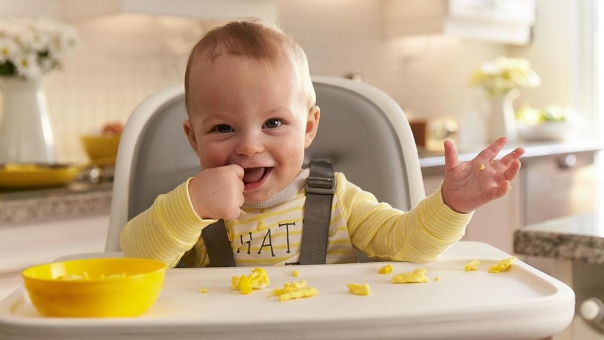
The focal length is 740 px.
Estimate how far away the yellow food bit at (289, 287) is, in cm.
76.4
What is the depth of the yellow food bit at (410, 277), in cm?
81.5
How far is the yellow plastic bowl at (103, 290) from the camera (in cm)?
64.5
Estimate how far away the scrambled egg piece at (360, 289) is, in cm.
75.7
